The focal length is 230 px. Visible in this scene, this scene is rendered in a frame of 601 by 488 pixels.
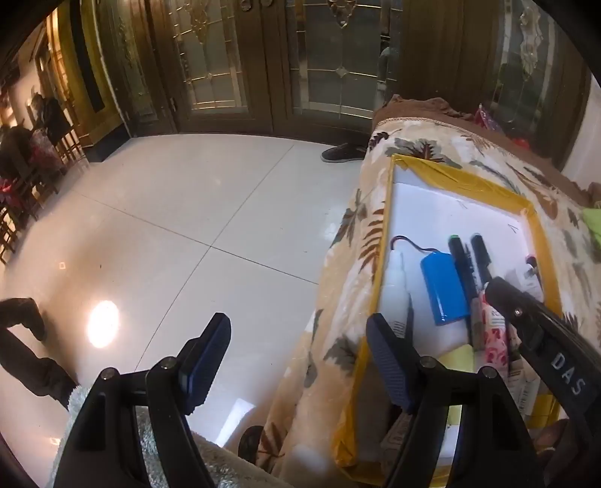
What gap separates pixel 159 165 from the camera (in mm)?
1053

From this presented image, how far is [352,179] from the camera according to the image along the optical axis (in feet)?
2.796

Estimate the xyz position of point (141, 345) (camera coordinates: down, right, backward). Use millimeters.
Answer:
(290, -491, -557)

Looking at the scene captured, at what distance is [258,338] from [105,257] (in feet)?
2.562

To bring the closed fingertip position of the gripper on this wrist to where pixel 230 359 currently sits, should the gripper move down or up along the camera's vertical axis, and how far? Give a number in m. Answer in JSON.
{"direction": "down", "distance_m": 0.243}

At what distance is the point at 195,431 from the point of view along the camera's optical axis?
1.428ft

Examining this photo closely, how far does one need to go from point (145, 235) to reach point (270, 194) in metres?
0.531

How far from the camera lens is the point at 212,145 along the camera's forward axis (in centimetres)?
107.5

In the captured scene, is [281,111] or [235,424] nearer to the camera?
[235,424]

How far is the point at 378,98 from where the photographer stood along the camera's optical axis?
2.725 ft

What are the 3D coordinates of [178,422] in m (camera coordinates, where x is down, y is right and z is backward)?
(0.046, -0.033, -0.044)

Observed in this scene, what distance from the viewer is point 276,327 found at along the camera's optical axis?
58.6 cm

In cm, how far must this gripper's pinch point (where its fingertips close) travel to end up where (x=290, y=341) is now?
47.7

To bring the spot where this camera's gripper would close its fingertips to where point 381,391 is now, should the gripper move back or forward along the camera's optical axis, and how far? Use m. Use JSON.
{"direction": "back", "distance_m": 0.020}

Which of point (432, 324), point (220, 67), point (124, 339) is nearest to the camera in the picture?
point (432, 324)

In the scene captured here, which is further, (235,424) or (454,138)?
(235,424)

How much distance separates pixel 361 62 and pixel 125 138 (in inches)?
76.91

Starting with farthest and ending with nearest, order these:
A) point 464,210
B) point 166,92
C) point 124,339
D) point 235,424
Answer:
point 166,92 → point 124,339 → point 235,424 → point 464,210

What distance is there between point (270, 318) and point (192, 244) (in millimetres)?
381

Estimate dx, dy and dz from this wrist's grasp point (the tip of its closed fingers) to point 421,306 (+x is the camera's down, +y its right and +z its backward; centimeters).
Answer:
(0.8, 9.8, -3.1)

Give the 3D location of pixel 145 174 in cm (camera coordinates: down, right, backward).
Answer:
(-43.5, -84.6, -102.8)

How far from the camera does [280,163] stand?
92.5 cm

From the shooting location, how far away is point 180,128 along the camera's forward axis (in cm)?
134.2

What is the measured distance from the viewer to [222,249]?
717 millimetres

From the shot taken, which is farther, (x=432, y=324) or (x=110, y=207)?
(x=110, y=207)

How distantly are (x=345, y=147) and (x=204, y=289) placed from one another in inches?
31.66

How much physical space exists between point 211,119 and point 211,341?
1.577 m
